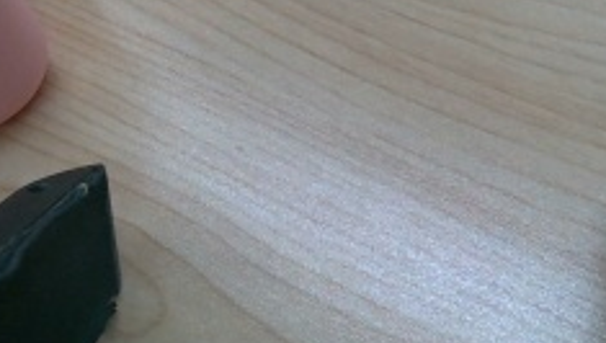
Operator: How far is the point at x=192, y=212 located from the point at x=34, y=220? [cm] Tell me briefly.
Robot: Best guess: 3.7 centimetres.
Operator: distance camera the point at x=148, y=321
[cm] Tell me briefly.
Robot: 9.7 centimetres.
Operator: What's the range from the camera to the point at x=511, y=326? [cm] Tell me briefly.
Robot: About 9.2 centimetres from the camera.
Operator: The point at x=34, y=220 closer than the point at x=385, y=321?
Robot: Yes.
Operator: Quick one: depth of the point at x=192, y=212? [cm] Tell me briefly.
Robot: Somewhere near 10.4 centimetres.
Operator: Where along the depth axis is the point at x=50, y=104, counting from the camera? [cm] Tell me briefly.
Robot: Around 11.6 centimetres.
